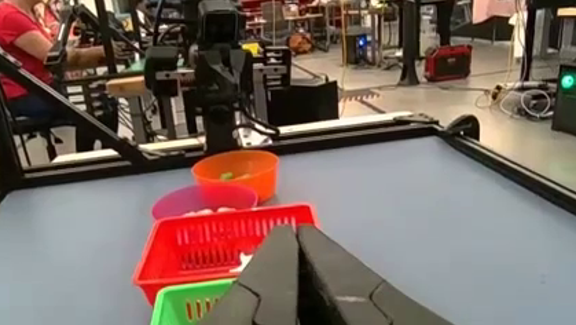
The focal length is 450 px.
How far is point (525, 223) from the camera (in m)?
0.456
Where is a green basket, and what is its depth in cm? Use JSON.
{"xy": [186, 302], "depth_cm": 31.5}
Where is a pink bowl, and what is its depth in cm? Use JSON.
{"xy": [213, 197], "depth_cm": 53.8}
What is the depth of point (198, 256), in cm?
43.4
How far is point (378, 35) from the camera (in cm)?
469.8
